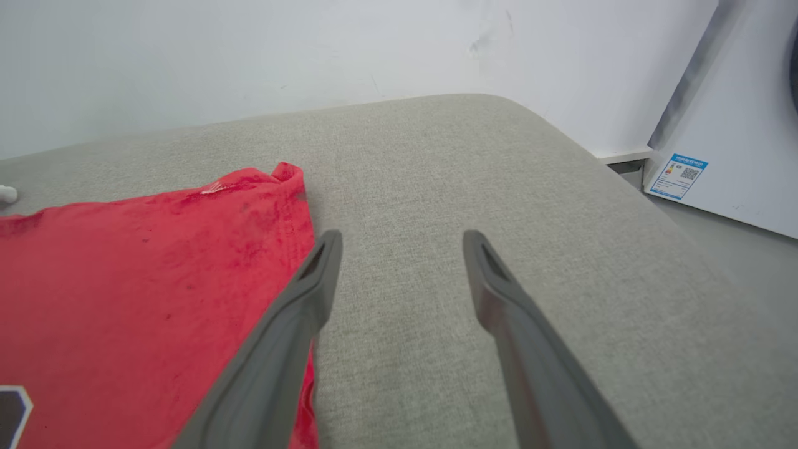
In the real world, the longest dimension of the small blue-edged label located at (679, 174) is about 108 mm.
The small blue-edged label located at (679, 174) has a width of 76 mm.
